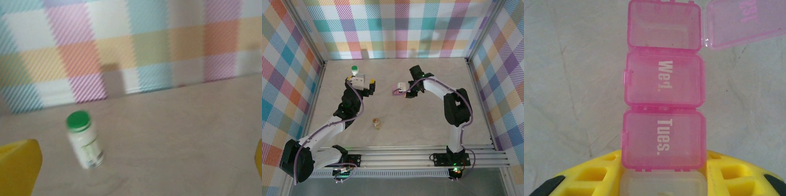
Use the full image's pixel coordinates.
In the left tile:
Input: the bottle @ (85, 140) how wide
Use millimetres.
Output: 46 mm
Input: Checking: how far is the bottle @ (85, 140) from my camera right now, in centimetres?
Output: 35.9 cm
